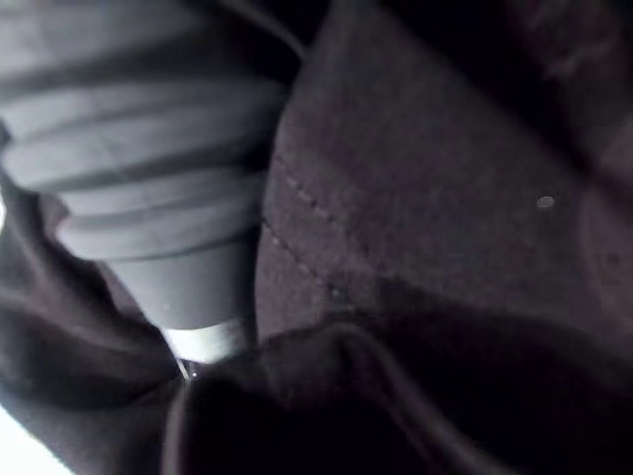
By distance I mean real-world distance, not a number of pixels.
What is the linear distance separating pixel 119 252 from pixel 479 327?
0.233 feet

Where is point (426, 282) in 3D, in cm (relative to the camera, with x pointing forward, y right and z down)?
(5.3, 2.1, 0.6)

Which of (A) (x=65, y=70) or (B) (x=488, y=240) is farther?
(A) (x=65, y=70)

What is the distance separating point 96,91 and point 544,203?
0.361ft

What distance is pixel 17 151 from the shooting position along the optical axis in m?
0.073

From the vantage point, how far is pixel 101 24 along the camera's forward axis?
7.3 cm

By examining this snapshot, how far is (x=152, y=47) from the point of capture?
0.260ft

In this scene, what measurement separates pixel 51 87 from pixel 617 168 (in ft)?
0.436

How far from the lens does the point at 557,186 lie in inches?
1.99

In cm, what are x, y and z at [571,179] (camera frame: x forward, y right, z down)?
(5.1, 4.5, -1.2)

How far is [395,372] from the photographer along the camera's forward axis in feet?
0.158

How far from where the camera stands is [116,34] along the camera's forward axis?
0.252 ft

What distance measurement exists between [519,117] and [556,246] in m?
0.033

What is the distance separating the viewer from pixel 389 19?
5.3 centimetres

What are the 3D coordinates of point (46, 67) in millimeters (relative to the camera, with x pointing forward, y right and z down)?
(77, -68, -47)

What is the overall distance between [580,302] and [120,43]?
118 mm

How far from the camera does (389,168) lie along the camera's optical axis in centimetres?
5.6

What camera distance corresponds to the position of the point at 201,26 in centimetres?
6.5

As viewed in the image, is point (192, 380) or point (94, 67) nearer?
point (192, 380)

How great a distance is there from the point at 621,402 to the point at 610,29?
8.0 cm
